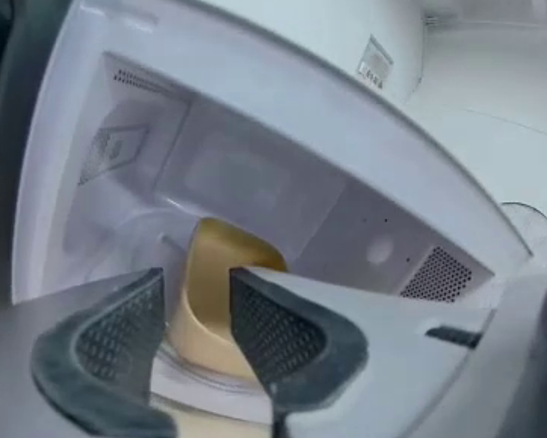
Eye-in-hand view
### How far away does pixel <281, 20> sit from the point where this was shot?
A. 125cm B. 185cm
A.

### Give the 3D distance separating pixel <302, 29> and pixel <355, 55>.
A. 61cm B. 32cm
A.

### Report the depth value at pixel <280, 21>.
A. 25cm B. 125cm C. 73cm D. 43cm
B.

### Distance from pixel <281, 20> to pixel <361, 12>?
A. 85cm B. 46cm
A.

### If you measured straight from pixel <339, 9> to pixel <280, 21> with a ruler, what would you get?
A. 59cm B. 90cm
A.

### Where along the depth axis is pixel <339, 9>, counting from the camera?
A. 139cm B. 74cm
A.

